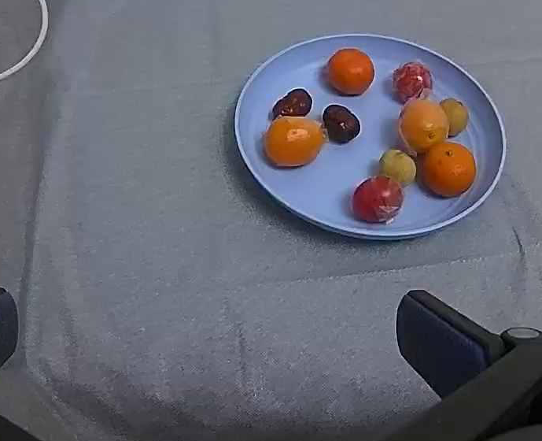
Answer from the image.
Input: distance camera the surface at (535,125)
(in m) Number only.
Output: 0.440
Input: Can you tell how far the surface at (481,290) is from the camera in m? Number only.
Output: 0.361
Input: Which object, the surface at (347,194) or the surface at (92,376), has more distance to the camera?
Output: surface at (347,194)
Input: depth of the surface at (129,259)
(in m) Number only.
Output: 0.378
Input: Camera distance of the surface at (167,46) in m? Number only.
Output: 0.502
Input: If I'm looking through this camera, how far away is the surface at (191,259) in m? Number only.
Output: 0.378
